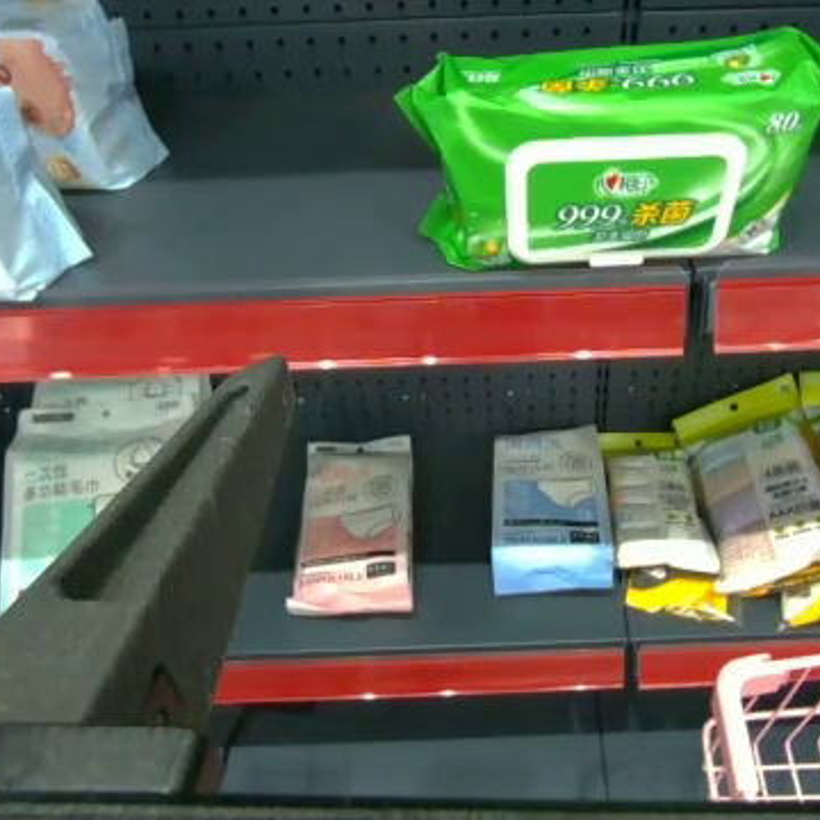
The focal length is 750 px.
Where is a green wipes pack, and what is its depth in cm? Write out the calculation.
Position in the image: (622, 151)
Opposite edges: (445, 166), (809, 139)
Apparent span = sqrt((809 - 445)**2 + (166 - 139)**2) = 365 px
Physical span ~ 16.7 cm
Distance from the camera = focal length * physical span / apparent span = 750 * 16.7 / 365 = 34.3 cm
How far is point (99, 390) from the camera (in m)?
0.770
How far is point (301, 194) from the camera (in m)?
0.475
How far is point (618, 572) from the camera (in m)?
0.720
